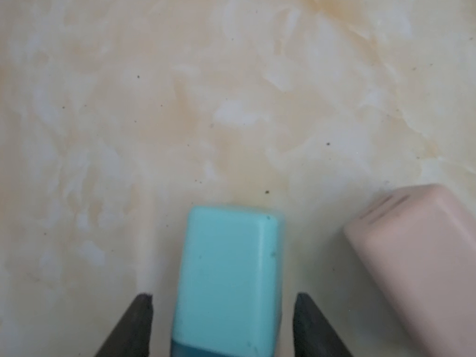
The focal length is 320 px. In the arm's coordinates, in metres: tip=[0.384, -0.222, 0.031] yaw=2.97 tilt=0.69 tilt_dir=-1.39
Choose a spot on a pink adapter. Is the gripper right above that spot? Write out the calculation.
Pink adapter: pixel (450, 283)
Going straight down, the gripper lands at: (224, 312)
Gap right in the image ≈ 0.055 m
Gap up in the image ≈ 0.016 m
Image right, in the arm's axes = (cos(yaw), sin(yaw)) = (cos(2.97), sin(2.97)) = (-0.985, 0.171)
Image up, in the arm's axes = (-sin(yaw), cos(yaw)) = (-0.171, -0.985)
Move = gap right × image right + gap up × image up = 0.055 × (-0.985, 0.171) + 0.016 × (-0.171, -0.985) = (-0.057, -0.006) m
New position = tip + move = (0.384, -0.222) + (-0.057, -0.006) = (0.327, -0.228) m
Length of the move = √((-0.057)² + (-0.006)²) = 0.057 m
Lined up (within 0.02 m)? 0.057 ≥ 0.02, so no
